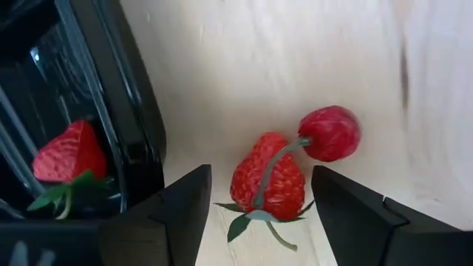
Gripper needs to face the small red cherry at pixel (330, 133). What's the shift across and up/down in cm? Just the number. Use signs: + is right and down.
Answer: [2.5, -2.5]
